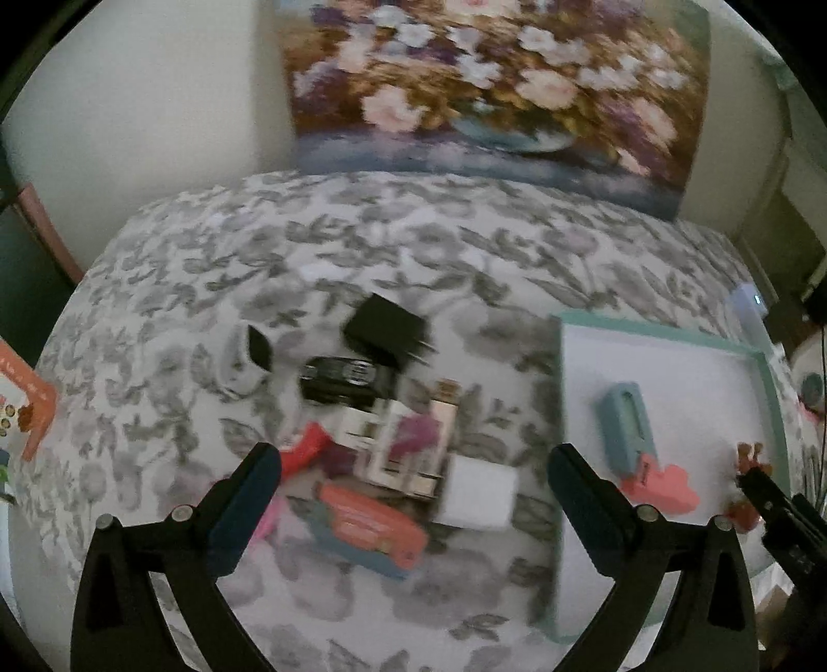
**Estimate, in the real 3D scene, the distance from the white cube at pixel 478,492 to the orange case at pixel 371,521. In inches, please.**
2.5 inches

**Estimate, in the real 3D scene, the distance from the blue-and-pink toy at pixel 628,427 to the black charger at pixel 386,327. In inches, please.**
7.4 inches

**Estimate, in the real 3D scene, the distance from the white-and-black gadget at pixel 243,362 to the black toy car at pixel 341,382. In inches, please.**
3.2 inches

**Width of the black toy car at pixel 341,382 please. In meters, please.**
0.032 meters

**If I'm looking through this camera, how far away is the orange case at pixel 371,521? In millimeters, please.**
161 millimeters

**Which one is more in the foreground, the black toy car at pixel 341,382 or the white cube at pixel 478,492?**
The white cube

